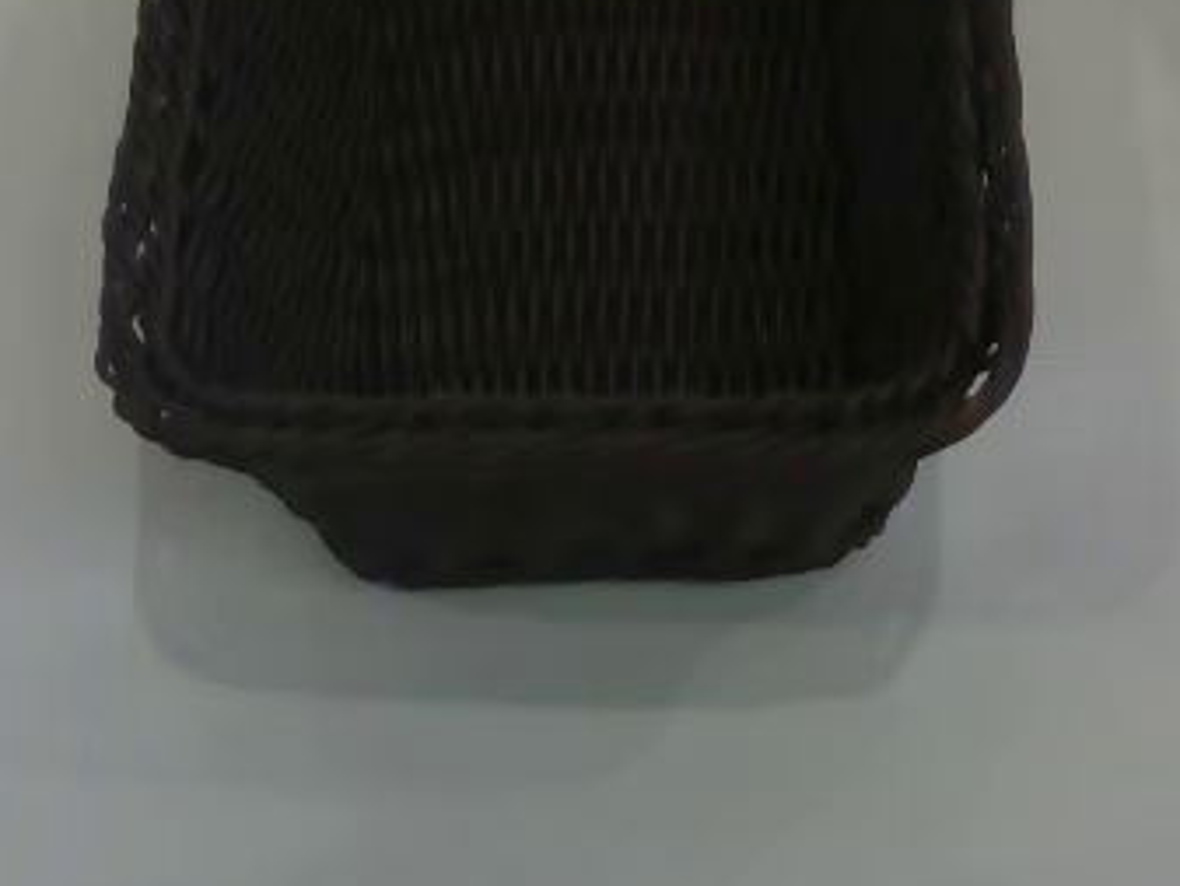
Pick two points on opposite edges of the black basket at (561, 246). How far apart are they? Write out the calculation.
Actual size ≈ 19.4 cm
Edges: (103, 241), (1031, 241)
Size in pixels = 1031 - 103 = 928 px
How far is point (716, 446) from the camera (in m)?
0.427
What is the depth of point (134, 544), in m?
0.555
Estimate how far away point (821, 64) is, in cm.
59.6
